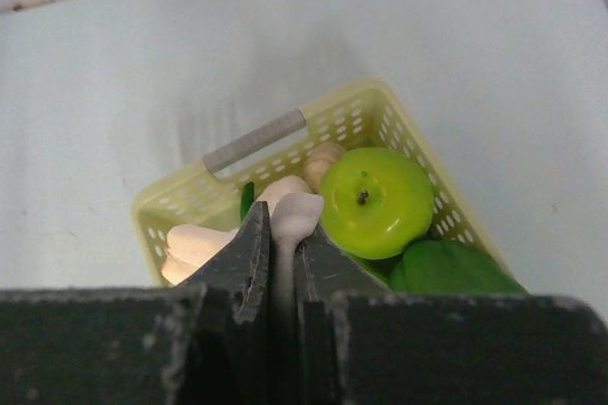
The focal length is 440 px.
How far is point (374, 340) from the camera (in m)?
0.03
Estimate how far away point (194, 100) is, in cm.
43.7
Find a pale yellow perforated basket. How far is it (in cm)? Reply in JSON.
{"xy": [358, 116], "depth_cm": 35.3}
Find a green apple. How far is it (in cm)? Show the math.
Location: (375, 186)
Endpoints: (338, 161), (411, 241)
Apparent size = sqrt((411 - 338)**2 + (241 - 161)**2) = 108 px
Physical size ~ 7.1 cm
Distance from the camera = focal length * physical size / apparent size = 440 * 7.1 / 108 = 28.9 cm
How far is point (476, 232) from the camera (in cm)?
27.5
